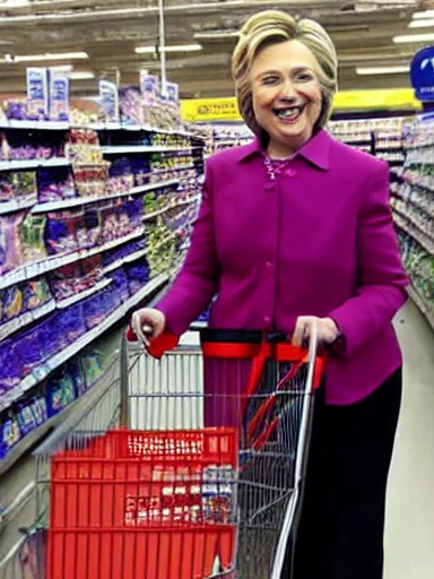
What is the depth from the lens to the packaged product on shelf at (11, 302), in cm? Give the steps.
Edge pixels: (11, 288), (13, 316)
Physical size across the line of sight ≈ 14.5 cm
Apparent size = √((13 - 11)² + (316 - 288)²) = 28 px
Focal length ≈ 760 px
Depth = focal length · physical size / apparent size = 760 · 14.5 / 28 = 393.6 cm
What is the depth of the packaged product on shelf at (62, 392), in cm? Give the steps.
Edge pixels: (60, 370), (60, 411)
Physical size across the line of sight ≈ 24.5 cm
Apparent size = 411 - 370 = 41 px
Depth = focal length · physical size / apparent size = 760 · 24.5 / 41 = 454.1 cm
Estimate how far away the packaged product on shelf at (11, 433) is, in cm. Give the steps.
Edge pixels: (9, 410), (11, 448)
Physical size across the line of sight ≈ 19.0 cm
Apparent size = √((11 - 9)² + (448 - 410)²) = 38 px
Depth = focal length · physical size / apparent size = 760 · 19.0 / 38 = 380.0 cm
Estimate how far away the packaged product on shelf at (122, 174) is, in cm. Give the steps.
Edge pixels: (120, 156), (120, 192)
Physical size across the line of sight ≈ 30.3 cm
Apparent size = 192 - 156 = 36 px
Depth = focal length · physical size / apparent size = 760 · 30.3 / 36 = 639.7 cm
